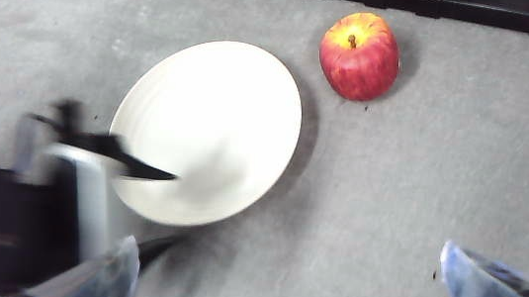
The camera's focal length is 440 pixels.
(1) Sorting detections by x descending, would the apple seen at [359, 54] come after or before an object sitting exactly at the image centre?
Solution: before
(2) Suppose the arm on whichever side of the frame is closer handles the apple seen at [359, 54]. Is that the right-side arm?
Solution: yes
